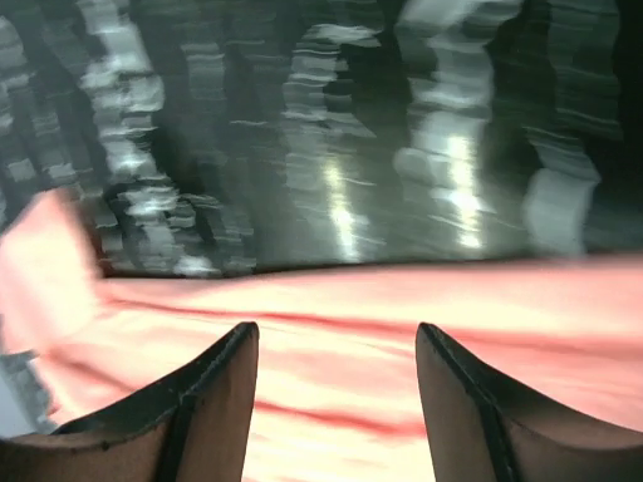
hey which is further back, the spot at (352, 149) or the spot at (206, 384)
spot at (352, 149)
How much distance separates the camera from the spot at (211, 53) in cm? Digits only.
25.2
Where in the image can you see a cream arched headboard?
Not in the image.
